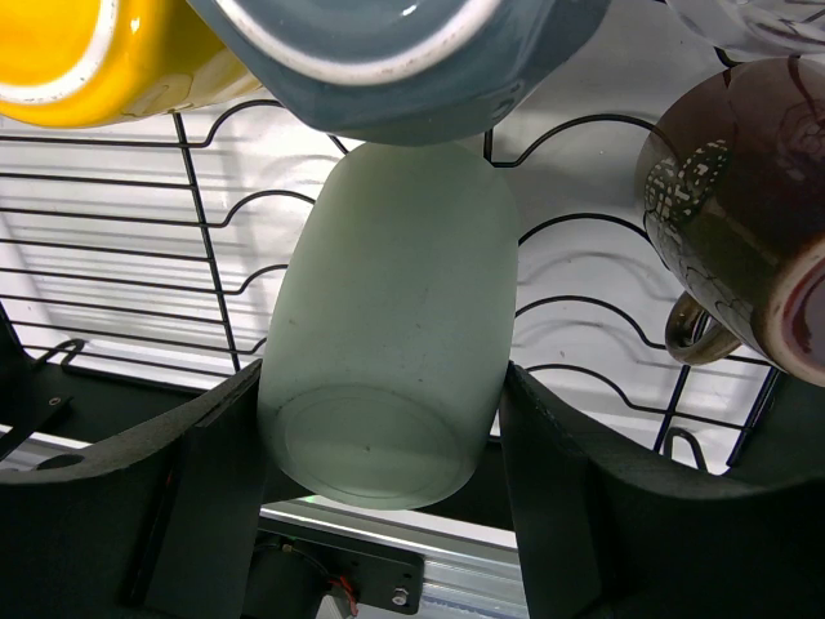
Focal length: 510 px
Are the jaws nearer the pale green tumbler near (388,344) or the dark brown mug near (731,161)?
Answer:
pale green tumbler
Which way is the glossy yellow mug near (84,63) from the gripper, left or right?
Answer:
left
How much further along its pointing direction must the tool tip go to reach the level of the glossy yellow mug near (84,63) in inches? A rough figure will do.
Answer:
1
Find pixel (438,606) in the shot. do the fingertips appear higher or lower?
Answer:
higher
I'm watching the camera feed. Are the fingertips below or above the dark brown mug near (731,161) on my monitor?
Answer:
below
